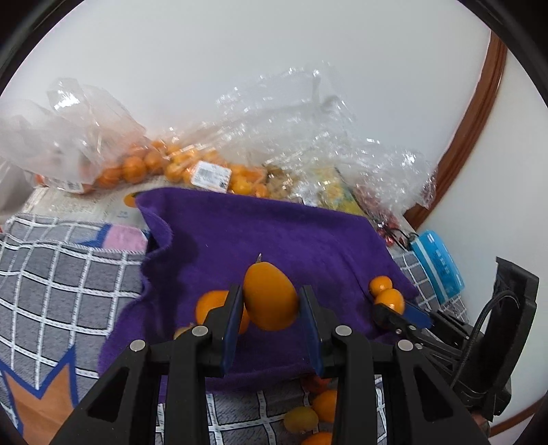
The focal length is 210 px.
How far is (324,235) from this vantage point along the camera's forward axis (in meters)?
0.316

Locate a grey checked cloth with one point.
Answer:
[62, 274]

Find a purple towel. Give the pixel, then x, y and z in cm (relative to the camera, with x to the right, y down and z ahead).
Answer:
[260, 233], at (-1.3, -0.6, 27.3)

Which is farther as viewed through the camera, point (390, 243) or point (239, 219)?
point (390, 243)

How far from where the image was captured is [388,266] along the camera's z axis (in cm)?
28.7

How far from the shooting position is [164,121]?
0.279 meters

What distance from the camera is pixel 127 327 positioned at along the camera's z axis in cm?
10.9

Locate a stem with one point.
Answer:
(259, 258)

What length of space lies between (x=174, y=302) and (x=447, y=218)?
2.423 feet

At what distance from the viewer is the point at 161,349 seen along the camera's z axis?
0.068m

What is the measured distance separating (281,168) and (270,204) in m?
0.097

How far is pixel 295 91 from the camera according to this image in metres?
0.243

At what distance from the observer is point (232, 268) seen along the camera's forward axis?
22.0cm

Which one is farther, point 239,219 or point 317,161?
point 317,161

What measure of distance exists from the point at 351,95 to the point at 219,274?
39.1cm

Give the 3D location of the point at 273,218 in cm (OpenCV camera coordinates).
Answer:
(0.4, -2.7, 28.5)

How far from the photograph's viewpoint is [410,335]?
0.131m

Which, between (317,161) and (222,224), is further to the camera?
(317,161)

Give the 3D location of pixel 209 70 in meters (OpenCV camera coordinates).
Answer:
(-0.096, -0.263, 0.242)

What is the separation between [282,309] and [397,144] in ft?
1.687
